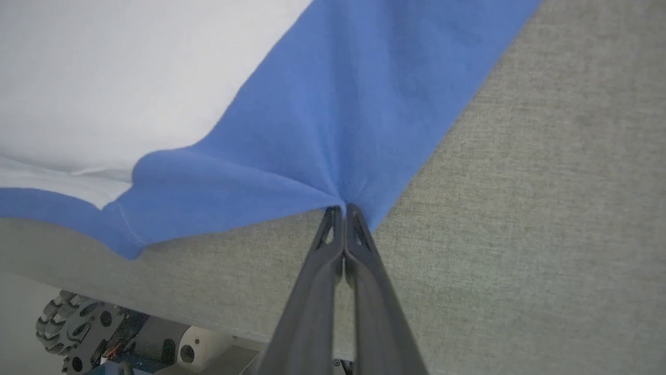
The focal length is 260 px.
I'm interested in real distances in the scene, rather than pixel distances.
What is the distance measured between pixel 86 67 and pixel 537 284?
0.254m

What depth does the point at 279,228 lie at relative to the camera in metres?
0.136

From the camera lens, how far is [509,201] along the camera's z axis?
0.360 ft

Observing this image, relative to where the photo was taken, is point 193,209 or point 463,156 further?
point 193,209

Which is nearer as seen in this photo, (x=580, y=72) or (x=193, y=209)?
(x=580, y=72)

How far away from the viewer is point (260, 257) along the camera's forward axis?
0.461ft

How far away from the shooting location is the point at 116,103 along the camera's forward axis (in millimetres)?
136

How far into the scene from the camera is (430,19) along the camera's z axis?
0.102 m

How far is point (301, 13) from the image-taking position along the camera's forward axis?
0.378ft

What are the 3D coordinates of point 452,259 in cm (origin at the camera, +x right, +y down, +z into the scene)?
(5.4, 3.3, 11.6)

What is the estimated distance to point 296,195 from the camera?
0.382 feet

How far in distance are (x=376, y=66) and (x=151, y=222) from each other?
5.70 inches

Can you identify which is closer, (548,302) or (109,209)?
(548,302)

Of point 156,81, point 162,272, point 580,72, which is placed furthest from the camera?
point 162,272

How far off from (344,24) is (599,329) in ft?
0.564

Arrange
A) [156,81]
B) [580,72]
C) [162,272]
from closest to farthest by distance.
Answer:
1. [580,72]
2. [156,81]
3. [162,272]

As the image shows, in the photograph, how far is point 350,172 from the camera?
11.4cm

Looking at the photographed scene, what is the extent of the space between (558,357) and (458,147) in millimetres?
105

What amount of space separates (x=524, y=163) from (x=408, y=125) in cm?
5.2

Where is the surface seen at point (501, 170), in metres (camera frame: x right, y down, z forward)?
(0.072, -0.007, 0.109)

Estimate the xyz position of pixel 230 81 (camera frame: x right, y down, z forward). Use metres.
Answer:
(-0.050, -0.051, 0.124)

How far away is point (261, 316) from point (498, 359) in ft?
0.402

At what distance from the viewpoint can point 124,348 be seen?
0.394 meters
